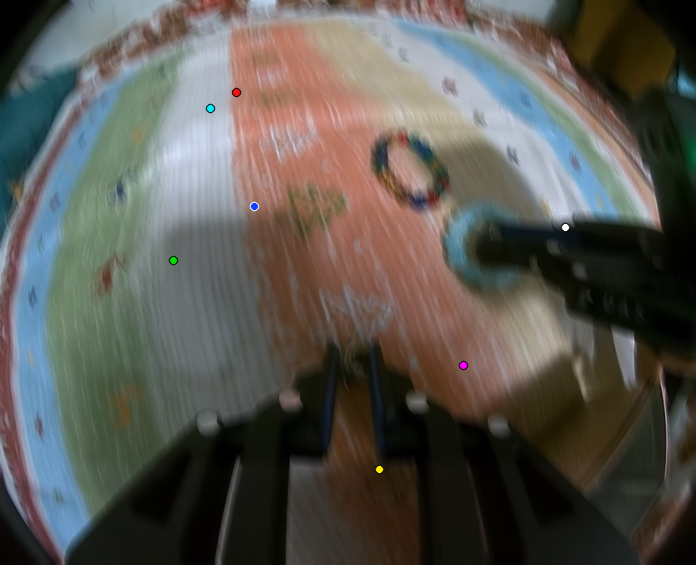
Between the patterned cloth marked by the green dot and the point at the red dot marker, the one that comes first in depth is the patterned cloth marked by the green dot.
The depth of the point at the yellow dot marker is 4.1 inches.
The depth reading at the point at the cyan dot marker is 7.2 inches.
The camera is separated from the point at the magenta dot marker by 5.0 inches.
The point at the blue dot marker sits 5.8 inches from the camera.
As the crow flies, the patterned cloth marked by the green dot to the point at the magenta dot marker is 6.7 inches.
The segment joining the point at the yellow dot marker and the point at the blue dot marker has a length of 6.2 inches.
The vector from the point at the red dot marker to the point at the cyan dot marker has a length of 1.3 inches.
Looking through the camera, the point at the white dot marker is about 4.8 inches away.
